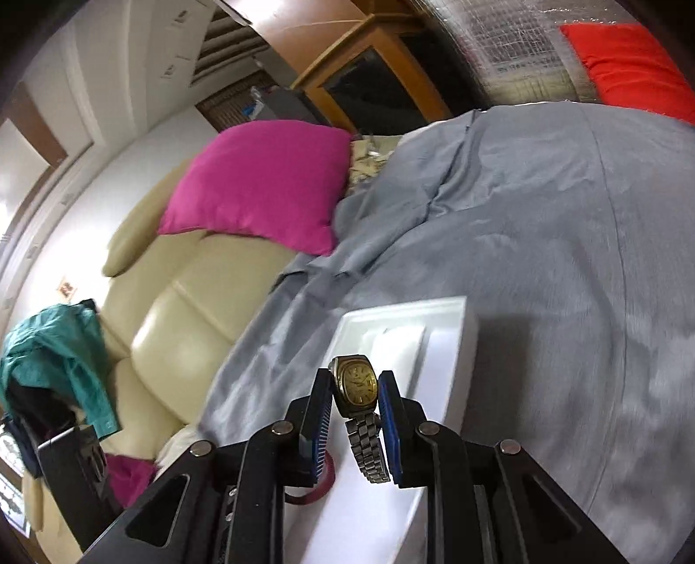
Operator: From where the camera stands, is point (402, 111) or point (276, 468) closer?
A) point (276, 468) B) point (402, 111)
Robot: A) point (276, 468)
Operator: Depth estimate for point (177, 111), please.
A) 1963 millimeters B) 2953 millimeters
Robot: B) 2953 millimeters
Operator: Estimate how far point (402, 111) lies from point (276, 468) in the physical scene.
A) 427 millimeters B) 897 millimeters
Robot: B) 897 millimeters
Operator: how about point (421, 398), is it farther than 99 millimeters from the camera
A) No B) Yes
Robot: B) Yes
Operator: Find the depth of point (194, 354).
A) 454 millimeters B) 641 millimeters
Robot: A) 454 millimeters
Operator: Depth to point (362, 274), please.
A) 668 millimeters B) 424 millimeters
Robot: B) 424 millimeters
Operator: Where along the depth axis is point (271, 364), counting from the camera?
A) 751 millimeters B) 195 millimeters C) 1472 millimeters D) 383 millimeters
Robot: D) 383 millimeters
